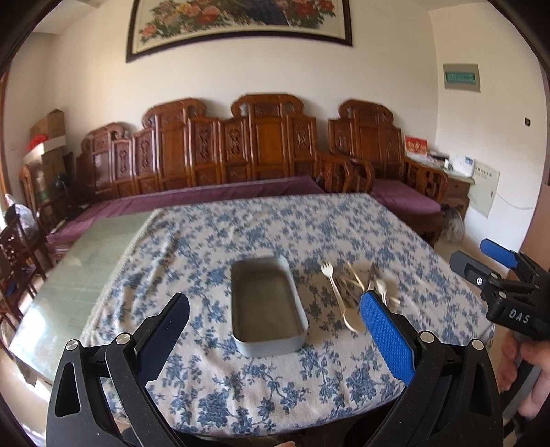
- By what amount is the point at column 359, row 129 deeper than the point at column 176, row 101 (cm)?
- Approximately 22 centimeters
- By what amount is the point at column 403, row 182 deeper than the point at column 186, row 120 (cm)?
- Approximately 25 centimeters
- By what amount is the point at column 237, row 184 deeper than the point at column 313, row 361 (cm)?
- Approximately 110 centimeters
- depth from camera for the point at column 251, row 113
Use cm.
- Approximately 131 centimeters
